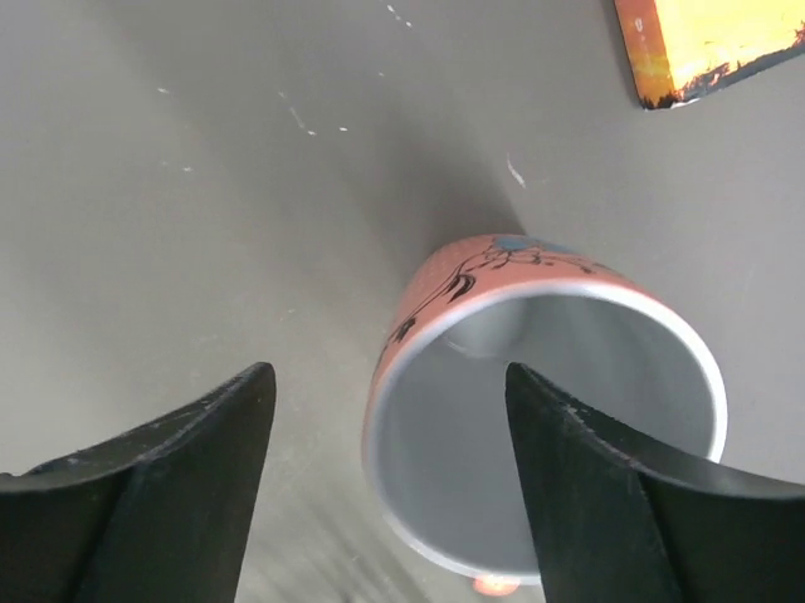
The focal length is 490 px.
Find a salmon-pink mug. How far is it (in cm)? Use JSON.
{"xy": [496, 300], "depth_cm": 9.7}
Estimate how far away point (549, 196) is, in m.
0.19
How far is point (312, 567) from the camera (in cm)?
25.9
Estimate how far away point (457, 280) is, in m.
0.12
